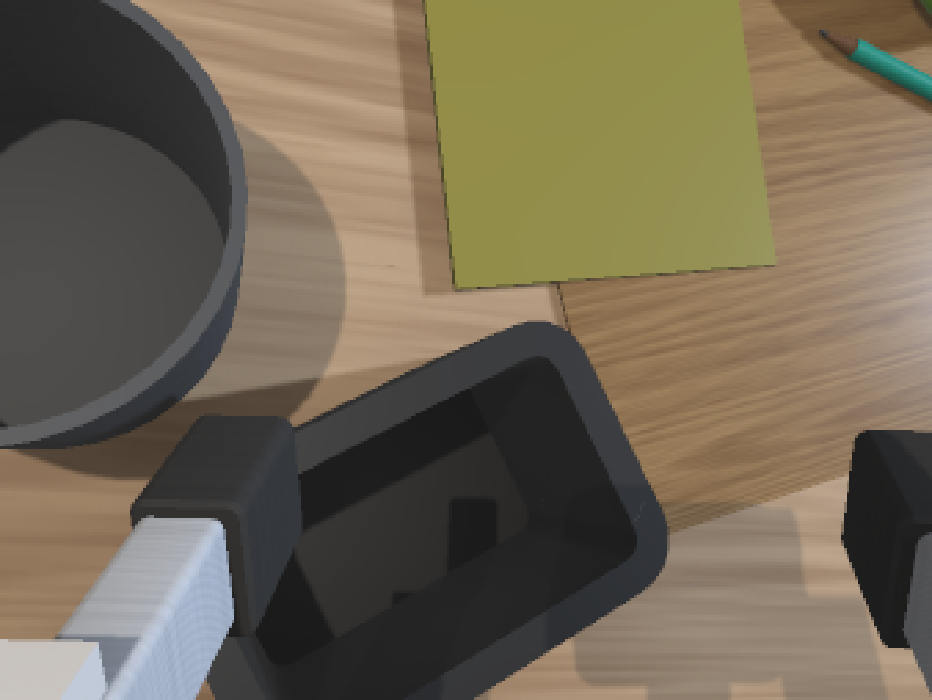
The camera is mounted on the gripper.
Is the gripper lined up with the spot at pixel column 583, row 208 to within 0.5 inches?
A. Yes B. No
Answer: B
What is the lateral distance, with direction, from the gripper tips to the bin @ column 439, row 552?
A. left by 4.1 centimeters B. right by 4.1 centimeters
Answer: A
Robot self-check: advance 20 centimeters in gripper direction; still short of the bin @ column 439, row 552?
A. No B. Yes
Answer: A
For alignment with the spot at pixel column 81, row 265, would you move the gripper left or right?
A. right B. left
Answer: B
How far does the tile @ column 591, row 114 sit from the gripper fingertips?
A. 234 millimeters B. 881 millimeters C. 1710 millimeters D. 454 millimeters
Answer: A
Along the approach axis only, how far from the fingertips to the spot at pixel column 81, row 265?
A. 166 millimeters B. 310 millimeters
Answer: A
